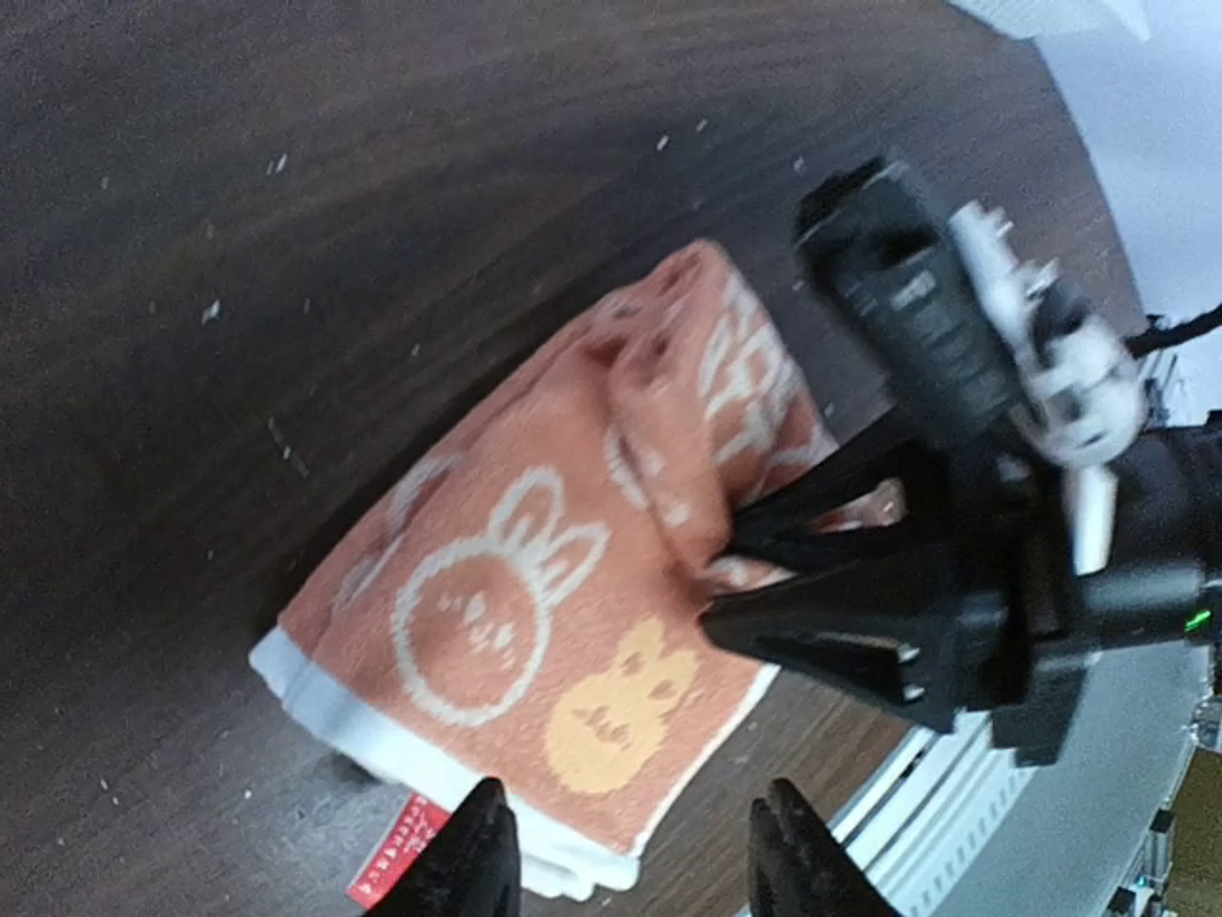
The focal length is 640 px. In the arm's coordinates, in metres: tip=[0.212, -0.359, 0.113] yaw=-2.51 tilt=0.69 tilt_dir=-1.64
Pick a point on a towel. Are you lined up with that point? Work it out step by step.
Towel: at (499, 625)
Where the gripper would land if lowered straight down: (500, 700)
Error right in the picture ≈ -0.001 m
Error up in the picture ≈ 0.021 m
Picture right, in the arm's axes = (cos(yaw), sin(yaw)) = (cos(-2.51), sin(-2.51)) = (-0.807, -0.590)
Picture up, in the arm's axes = (-sin(yaw), cos(yaw)) = (0.590, -0.807)
Move = error right * picture right + error up * picture up = -0.001 * (-0.807, -0.590) + 0.021 * (0.590, -0.807) = (0.013, -0.016) m
New position = tip + move = (0.212, -0.359) + (0.013, -0.016) = (0.225, -0.375) m
Length of the move = sqrt(0.013^2 + (-0.016)^2) = 0.021 m
Lined up (within 0.02 m)? 0.021 >= 0.02, so no
